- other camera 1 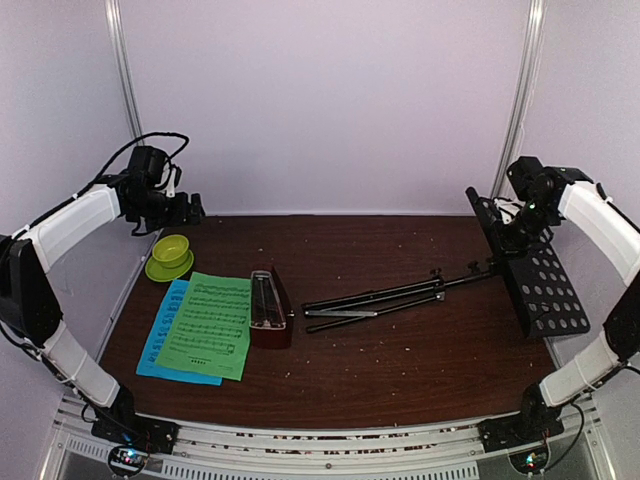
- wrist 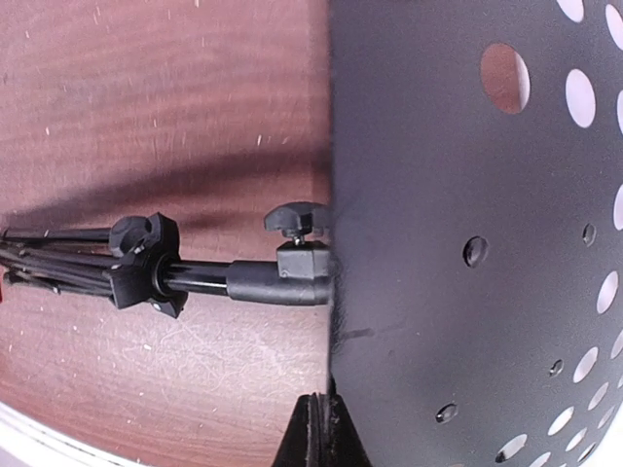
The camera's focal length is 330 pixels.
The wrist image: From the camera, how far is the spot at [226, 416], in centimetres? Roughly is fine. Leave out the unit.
30
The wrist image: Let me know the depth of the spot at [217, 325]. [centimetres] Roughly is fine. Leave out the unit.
29
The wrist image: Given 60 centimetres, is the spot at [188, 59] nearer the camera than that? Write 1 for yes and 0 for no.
1
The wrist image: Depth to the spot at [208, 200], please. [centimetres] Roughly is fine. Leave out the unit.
28
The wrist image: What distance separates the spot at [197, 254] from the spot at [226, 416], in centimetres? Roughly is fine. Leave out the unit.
17
